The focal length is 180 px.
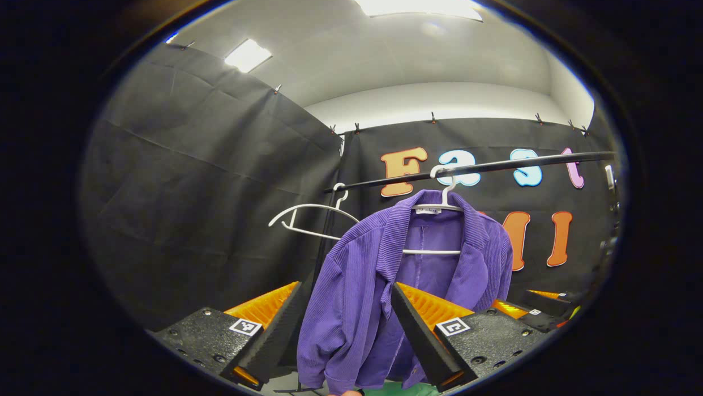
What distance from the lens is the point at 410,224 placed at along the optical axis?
321mm

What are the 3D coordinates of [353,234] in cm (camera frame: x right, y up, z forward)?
(0.3, -7.0, 30.2)

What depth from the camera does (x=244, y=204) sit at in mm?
687

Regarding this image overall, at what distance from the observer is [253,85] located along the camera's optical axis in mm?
725

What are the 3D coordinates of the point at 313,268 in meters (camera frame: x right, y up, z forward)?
(-0.210, -0.450, 0.927)

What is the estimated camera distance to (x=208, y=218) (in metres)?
0.546

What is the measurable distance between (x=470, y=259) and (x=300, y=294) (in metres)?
0.291

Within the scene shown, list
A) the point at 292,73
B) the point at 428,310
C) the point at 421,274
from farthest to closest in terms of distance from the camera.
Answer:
the point at 292,73
the point at 421,274
the point at 428,310

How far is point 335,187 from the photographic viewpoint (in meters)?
0.558

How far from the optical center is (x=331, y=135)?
1.220 meters

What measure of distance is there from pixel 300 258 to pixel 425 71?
104.34 inches

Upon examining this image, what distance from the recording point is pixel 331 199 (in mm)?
581

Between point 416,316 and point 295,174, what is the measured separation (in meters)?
0.938

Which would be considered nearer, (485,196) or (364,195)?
(485,196)

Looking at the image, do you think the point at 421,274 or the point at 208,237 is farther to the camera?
the point at 208,237

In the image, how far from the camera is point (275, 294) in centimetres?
11.2

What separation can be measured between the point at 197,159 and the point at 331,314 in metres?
0.759
